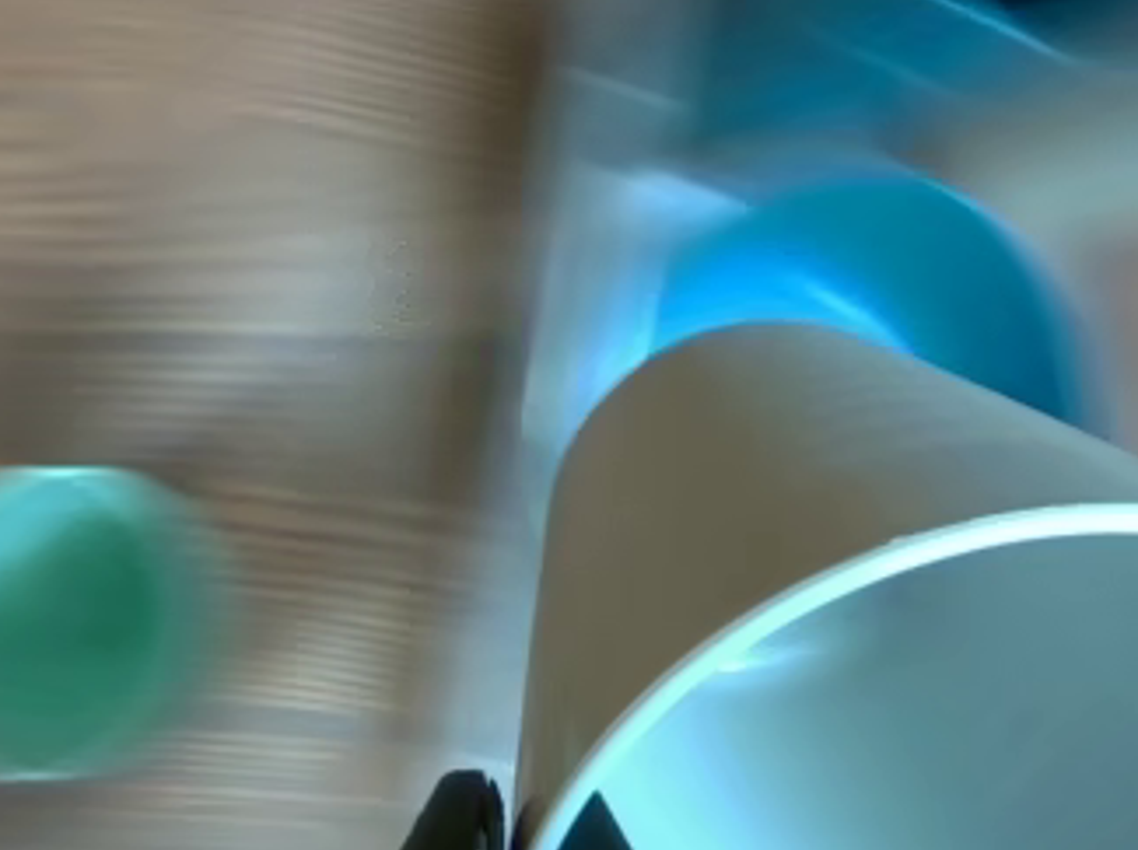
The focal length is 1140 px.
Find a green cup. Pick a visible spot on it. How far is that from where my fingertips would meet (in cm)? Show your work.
Where the fingertips would meet: pixel (514, 822), depth ≈ 9.5 cm
Green cup: pixel (26, 624), depth ≈ 30.3 cm
Forward = object depth - fingertip depth = 30.3 - 9.5 = 20.8 cm
Right of the fingertips ≈ -13.3 cm
Down from the fingertips ≈ 2.1 cm
Total distance = √(forward² + right² + down²) = √(20.8² + (-13.3)² + 2.1²) = 24.8 cm
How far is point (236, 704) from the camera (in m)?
0.370
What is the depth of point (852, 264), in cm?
37.1
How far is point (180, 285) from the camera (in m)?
0.366
